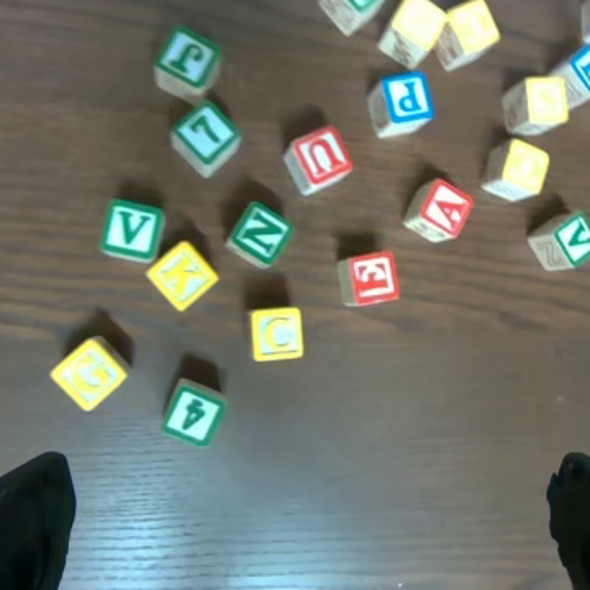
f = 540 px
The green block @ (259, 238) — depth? about 319 mm
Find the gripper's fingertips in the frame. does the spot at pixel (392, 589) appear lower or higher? lower
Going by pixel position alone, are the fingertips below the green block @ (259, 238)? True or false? true
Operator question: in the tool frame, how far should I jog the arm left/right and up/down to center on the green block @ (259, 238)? left 29 mm, down 38 mm
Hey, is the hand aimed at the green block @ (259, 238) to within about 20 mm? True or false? false
